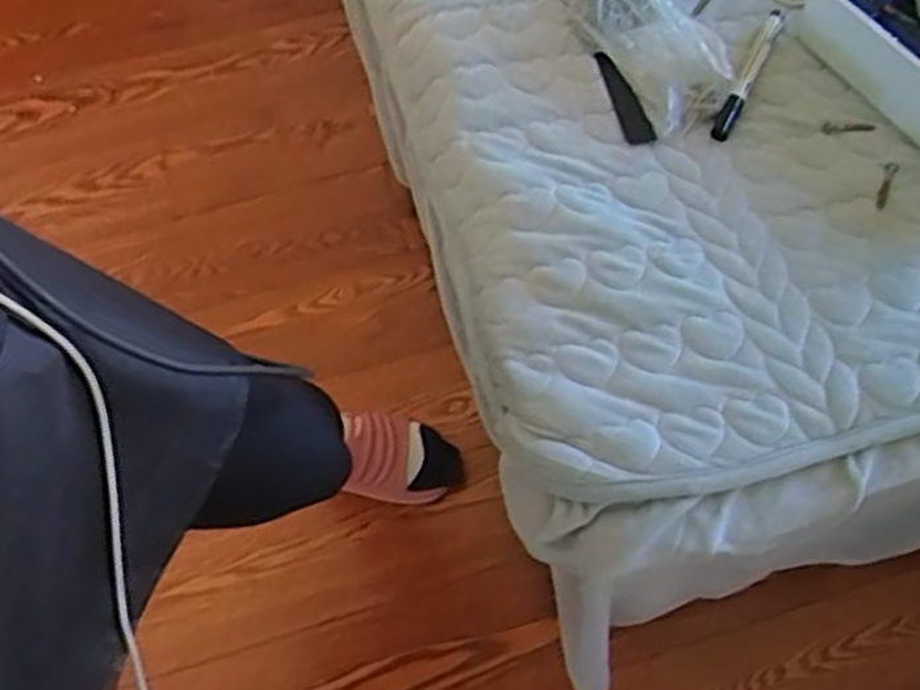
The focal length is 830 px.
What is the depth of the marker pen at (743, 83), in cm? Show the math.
Edges: (780, 9), (714, 140)
Real span parallel to the image plane ≈ 11.8 cm
Span in pixels = √((780 − 714)² + (140 − 9)²) = 147 px
Distance = focal length × real span ÷ span in pixels = 830 × 11.8 ÷ 147 = 66.6 cm
